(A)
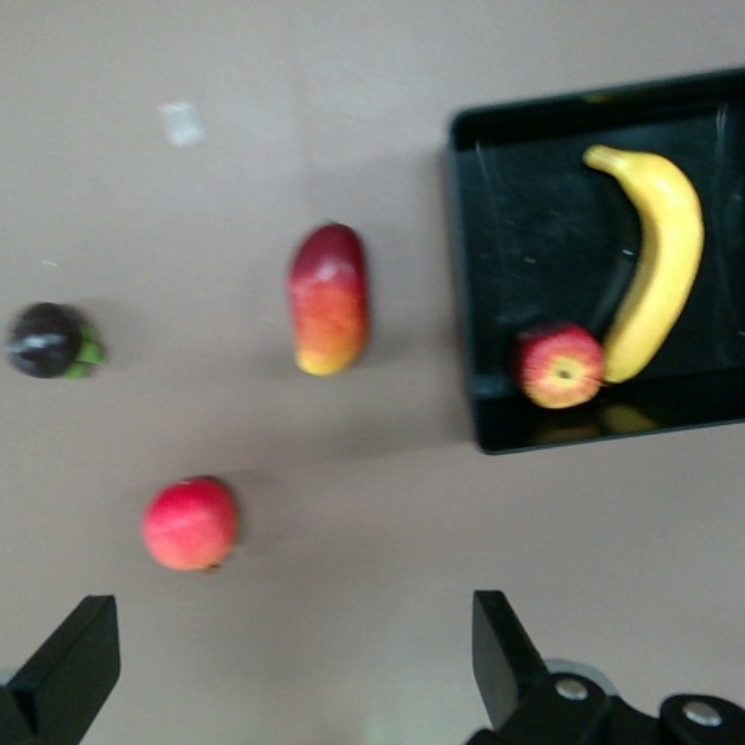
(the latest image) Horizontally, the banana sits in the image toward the right.
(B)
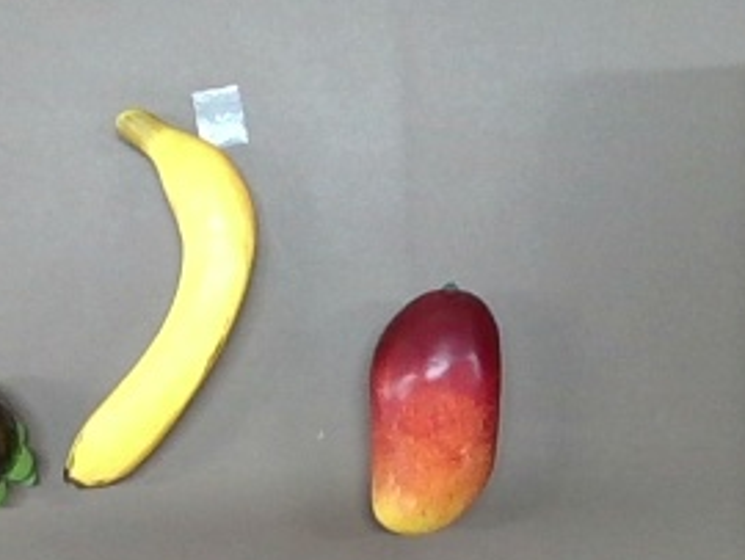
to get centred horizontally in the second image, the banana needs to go right.
